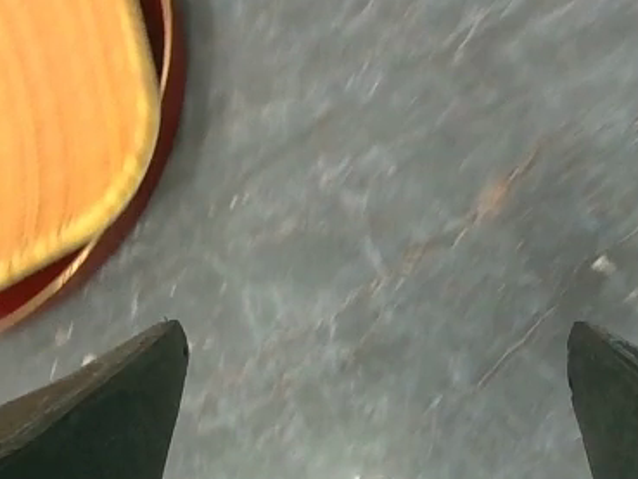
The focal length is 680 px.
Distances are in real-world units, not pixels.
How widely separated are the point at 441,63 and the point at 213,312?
0.168m

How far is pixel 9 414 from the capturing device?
0.324 feet

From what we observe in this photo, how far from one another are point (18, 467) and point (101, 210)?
0.908 ft

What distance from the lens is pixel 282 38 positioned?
0.369 metres

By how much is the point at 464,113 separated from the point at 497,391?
0.129m

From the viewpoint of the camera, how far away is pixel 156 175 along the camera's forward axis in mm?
372

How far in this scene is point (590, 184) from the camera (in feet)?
0.925

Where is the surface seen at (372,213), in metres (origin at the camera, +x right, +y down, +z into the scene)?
(0.026, -0.012, 0.322)

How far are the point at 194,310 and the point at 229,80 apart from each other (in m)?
0.127

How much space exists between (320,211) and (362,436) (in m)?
0.109

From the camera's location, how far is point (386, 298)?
1.015 feet

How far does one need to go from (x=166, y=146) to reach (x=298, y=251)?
3.82 inches

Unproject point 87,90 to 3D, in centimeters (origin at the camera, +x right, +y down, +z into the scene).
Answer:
(-12.9, -8.4, 39.4)

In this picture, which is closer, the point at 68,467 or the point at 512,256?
the point at 68,467

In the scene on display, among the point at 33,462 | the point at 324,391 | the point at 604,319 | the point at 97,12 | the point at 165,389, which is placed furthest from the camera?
the point at 97,12

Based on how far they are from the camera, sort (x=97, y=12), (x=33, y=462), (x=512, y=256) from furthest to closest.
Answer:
1. (x=97, y=12)
2. (x=512, y=256)
3. (x=33, y=462)

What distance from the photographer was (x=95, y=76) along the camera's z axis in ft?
1.283

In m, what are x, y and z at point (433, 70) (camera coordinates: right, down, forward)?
(0.056, -0.083, 0.326)

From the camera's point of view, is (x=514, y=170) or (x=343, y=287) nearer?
(x=514, y=170)

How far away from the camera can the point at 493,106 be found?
309 millimetres

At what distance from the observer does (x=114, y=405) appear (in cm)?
11.4

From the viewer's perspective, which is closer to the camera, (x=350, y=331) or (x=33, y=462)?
(x=33, y=462)

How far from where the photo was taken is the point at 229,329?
341 millimetres
